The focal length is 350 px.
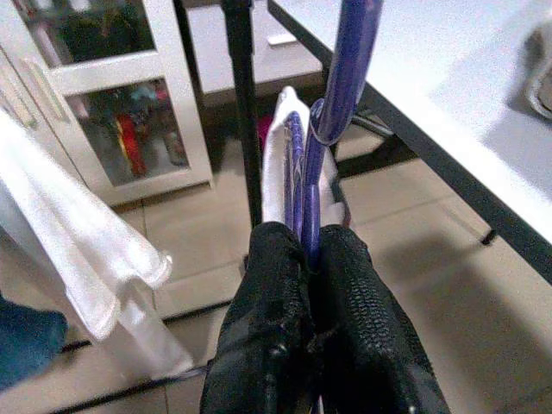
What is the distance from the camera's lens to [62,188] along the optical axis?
1.038ft

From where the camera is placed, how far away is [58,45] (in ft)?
2.577

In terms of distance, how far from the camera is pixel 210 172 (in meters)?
1.135

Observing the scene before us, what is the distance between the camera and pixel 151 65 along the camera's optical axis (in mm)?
847

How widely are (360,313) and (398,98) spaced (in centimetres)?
16.0

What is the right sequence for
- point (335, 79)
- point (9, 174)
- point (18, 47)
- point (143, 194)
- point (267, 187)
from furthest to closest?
point (143, 194)
point (18, 47)
point (9, 174)
point (267, 187)
point (335, 79)

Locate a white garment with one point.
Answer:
[278,151]

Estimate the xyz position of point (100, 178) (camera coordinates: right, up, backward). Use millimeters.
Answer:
(-512, 69, -1012)

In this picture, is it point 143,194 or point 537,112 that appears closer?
point 537,112

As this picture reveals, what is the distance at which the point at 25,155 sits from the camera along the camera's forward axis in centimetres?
28.7

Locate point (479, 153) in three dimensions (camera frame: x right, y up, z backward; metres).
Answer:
(0.095, 0.023, -0.163)

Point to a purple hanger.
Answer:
(333, 111)

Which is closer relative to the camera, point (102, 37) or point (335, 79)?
point (335, 79)

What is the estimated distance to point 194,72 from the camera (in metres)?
0.896

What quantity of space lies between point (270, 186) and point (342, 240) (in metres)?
0.083

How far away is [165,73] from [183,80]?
1.80 inches

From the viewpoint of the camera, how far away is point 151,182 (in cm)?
108.7

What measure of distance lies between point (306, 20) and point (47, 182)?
0.258m

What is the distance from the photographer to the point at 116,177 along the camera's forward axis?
1055 millimetres
